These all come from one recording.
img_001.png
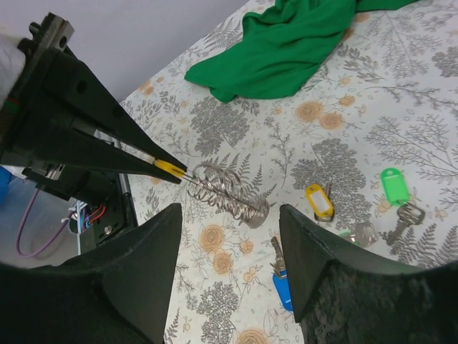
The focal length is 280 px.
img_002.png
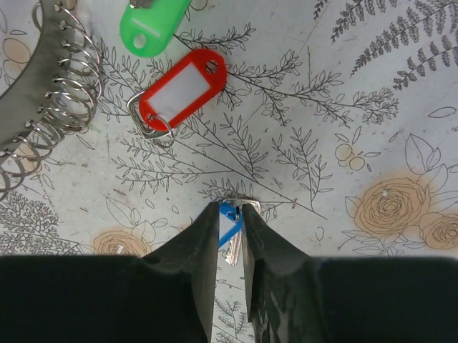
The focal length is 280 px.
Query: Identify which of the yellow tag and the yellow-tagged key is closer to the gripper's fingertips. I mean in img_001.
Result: the yellow tag
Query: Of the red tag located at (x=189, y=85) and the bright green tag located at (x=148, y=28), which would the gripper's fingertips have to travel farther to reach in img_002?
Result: the bright green tag
